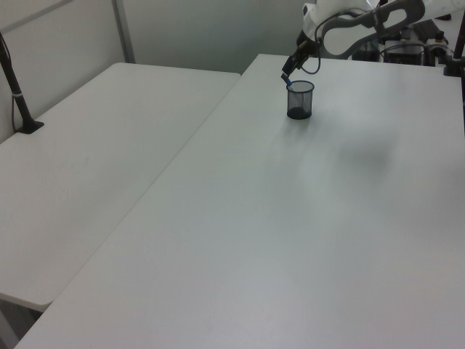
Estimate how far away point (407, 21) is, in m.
0.985
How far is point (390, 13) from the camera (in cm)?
99.3
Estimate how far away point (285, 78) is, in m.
1.372
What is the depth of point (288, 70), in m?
1.324
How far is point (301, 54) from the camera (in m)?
1.291
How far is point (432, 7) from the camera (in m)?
0.962
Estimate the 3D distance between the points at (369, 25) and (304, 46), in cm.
26.3
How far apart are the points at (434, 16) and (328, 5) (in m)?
0.268
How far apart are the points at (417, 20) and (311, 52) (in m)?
0.346
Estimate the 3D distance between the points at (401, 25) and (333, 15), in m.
0.211
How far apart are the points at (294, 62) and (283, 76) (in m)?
0.090
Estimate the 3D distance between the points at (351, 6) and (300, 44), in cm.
18.8
